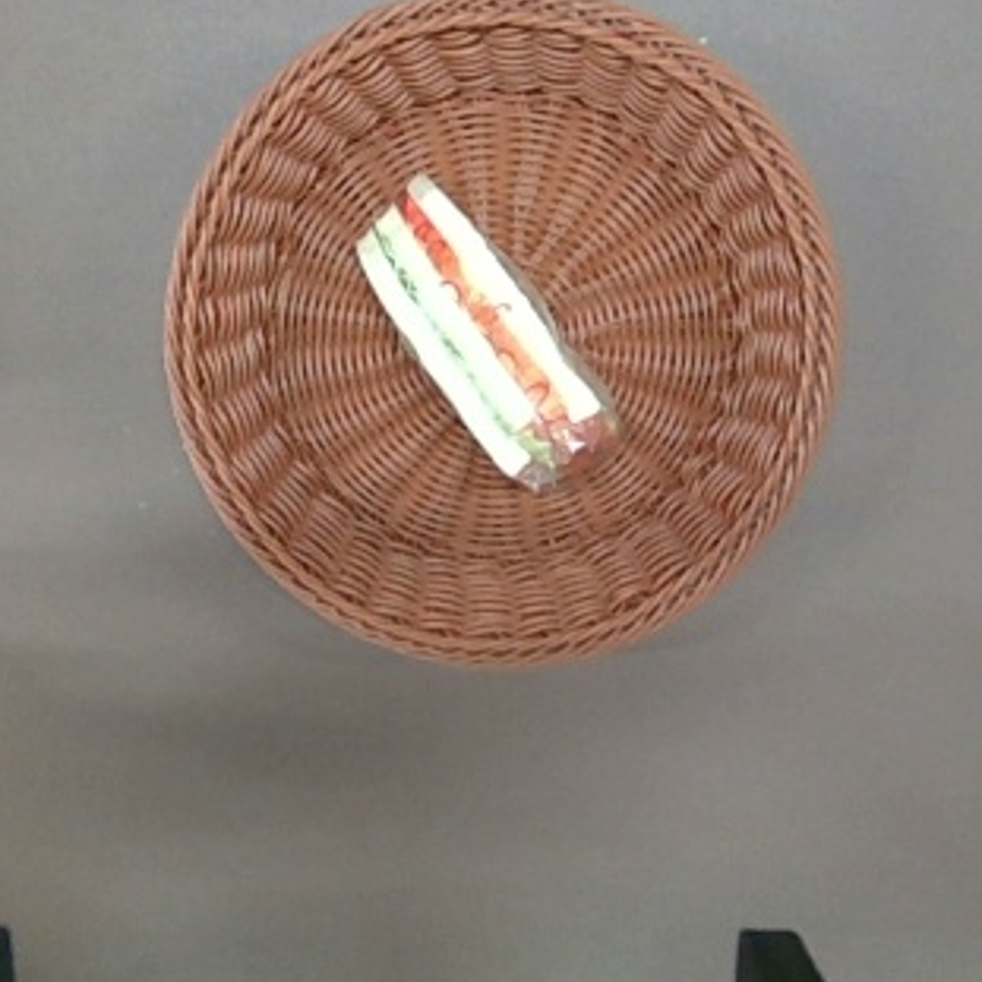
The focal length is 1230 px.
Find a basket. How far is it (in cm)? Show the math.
Location: (588, 137)
Edge pixels: (168, 325), (838, 325)
Size in the image = 838 - 168 = 670 px
True size ≈ 29.2 cm
Depth = focal length · true size / size in the image = 1230 · 29.2 / 670 = 53.6 cm
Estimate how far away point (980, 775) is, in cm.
64.7
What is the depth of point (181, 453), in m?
0.603
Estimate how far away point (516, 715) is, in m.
0.638
